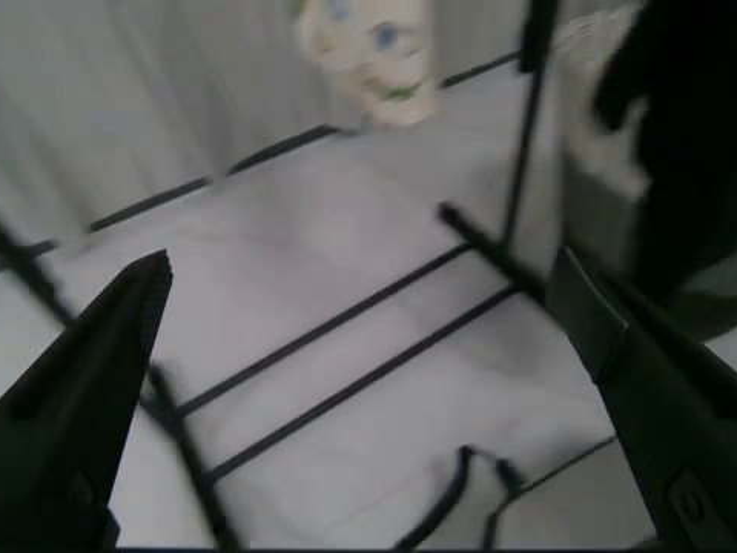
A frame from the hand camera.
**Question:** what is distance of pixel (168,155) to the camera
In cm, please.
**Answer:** 121.6 centimetres

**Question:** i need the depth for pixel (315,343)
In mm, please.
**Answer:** 970 millimetres

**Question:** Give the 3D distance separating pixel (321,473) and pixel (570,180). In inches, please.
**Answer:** 24.6 inches

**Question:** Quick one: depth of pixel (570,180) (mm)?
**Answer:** 839 millimetres

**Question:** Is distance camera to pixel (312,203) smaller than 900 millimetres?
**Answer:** No

